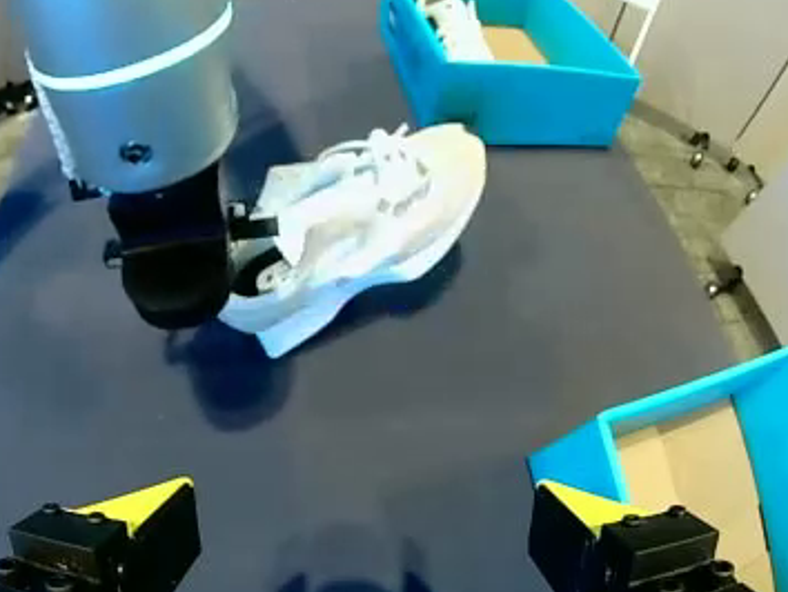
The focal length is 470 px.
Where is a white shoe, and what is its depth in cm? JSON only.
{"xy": [377, 216], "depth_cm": 37.8}
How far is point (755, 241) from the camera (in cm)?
126.3
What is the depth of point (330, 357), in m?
0.455
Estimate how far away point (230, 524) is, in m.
0.376
